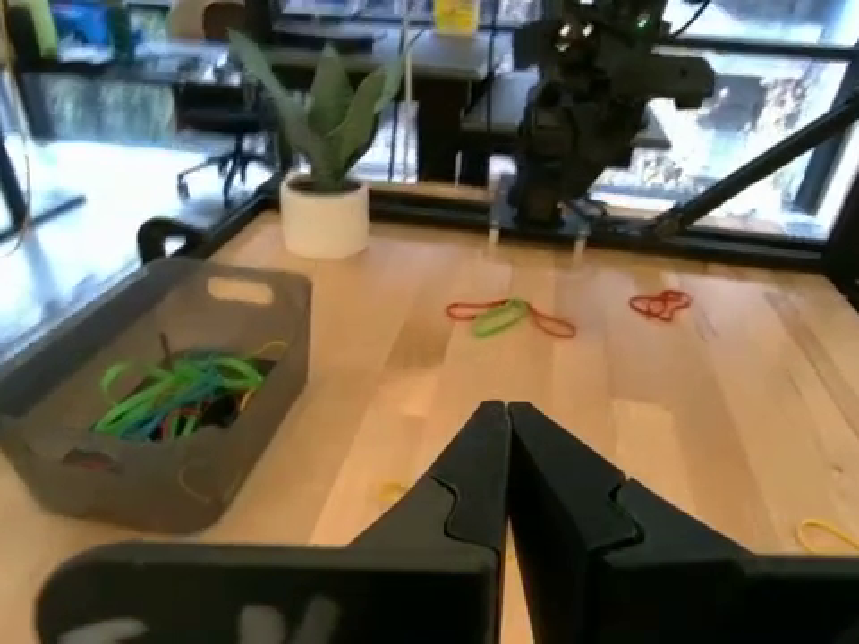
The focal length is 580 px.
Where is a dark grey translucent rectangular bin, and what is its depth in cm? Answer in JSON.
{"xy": [161, 485], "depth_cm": 31.3}
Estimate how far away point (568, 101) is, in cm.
48.6
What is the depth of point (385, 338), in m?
0.529
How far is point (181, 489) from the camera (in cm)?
31.6
